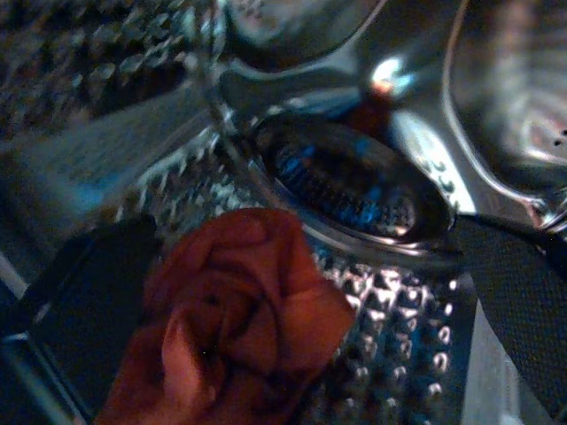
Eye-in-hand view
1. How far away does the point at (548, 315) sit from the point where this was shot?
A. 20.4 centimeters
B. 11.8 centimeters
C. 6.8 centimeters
C
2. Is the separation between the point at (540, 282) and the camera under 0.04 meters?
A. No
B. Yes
A
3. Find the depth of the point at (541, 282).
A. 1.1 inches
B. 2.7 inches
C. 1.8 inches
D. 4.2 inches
B
